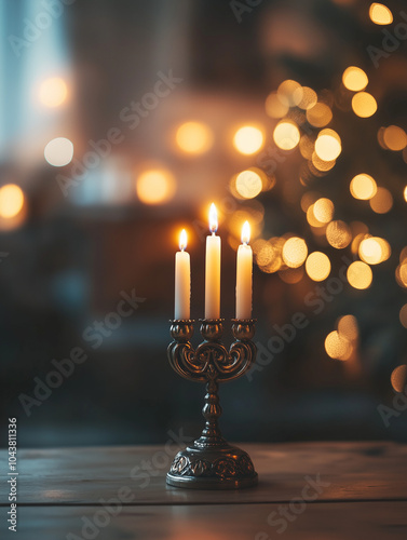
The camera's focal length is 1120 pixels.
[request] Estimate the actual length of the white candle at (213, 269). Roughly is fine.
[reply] 0.11 meters
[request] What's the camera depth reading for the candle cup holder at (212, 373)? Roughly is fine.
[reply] 1.06 meters
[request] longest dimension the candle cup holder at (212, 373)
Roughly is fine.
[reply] 0.16 meters
